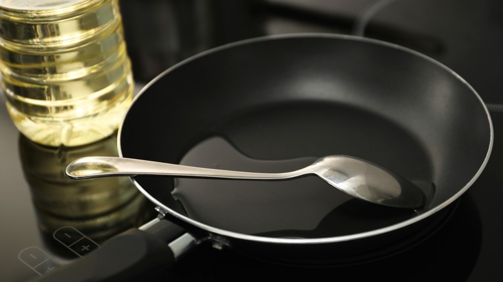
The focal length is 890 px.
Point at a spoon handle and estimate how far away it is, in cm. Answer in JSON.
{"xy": [155, 168], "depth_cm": 51.7}
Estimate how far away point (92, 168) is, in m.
0.518
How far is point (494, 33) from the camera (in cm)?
72.2
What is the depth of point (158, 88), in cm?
61.8
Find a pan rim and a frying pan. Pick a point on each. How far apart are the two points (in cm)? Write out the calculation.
Pan rim: at (326, 239), depth: about 46.7 cm
Frying pan: at (298, 131), depth: about 61.7 cm
Difference in the image plane: about 5.9 cm
Depth difference = 61.7 - 46.7 = 15.0 cm
Distance = sqrt(difference in the image plane^2 + depth difference^2) = sqrt(5.9^2 + 15.0^2) = 16.1 cm
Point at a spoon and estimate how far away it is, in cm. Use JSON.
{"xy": [324, 169], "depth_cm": 54.5}
